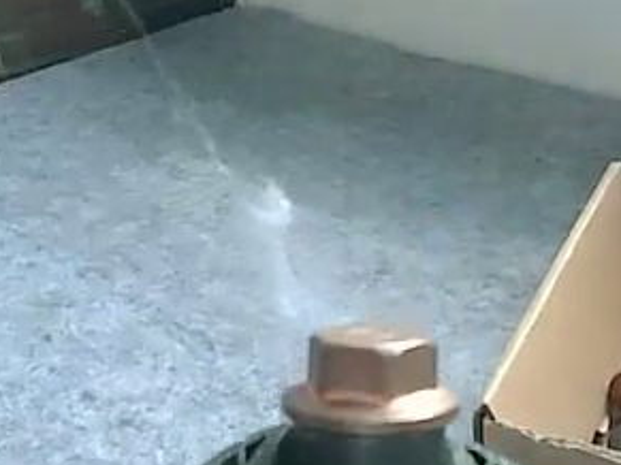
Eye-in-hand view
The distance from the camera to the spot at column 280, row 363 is 36.5 cm.
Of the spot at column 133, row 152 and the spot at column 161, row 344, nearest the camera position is the spot at column 161, row 344.
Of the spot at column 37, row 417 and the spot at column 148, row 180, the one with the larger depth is the spot at column 148, row 180.
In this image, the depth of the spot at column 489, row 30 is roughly 60.6 cm.
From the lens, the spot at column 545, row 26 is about 57.0 cm away.
